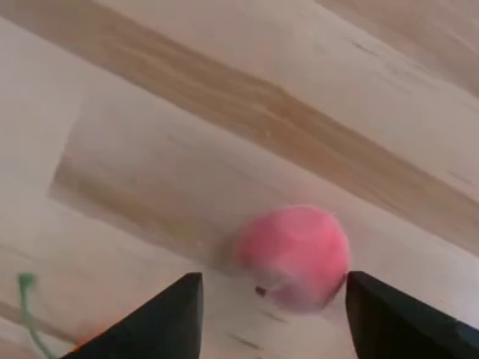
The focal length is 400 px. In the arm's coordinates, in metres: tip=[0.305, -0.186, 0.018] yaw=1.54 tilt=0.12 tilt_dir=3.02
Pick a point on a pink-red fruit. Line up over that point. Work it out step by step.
Pink-red fruit: at (295, 255)
Where the gripper would land: (276, 269)
Offset right in the picture ≈ 0.006 m
Offset up in the picture ≈ 0.004 m
Picture right, in the arm's axes = (cos(yaw), sin(yaw)) = (cos(1.54), sin(1.54)) = (0.031, 1.000)
Picture up, in the arm's axes = (-sin(yaw), cos(yaw)) = (-1.000, 0.031)
Move = offset right · picture right + offset up · picture up = 0.006 · (0.031, 1.000) + 0.004 · (-1.000, 0.031) = (-0.004, 0.006) m
Target = tip + move = (0.305, -0.186) + (-0.004, 0.006) = (0.301, -0.180) m
Distance to move = √((-0.004)² + 0.006²) = 0.007 m
Lined up to begin with (within 0.02 m)? 0.007 < 0.02, so yes
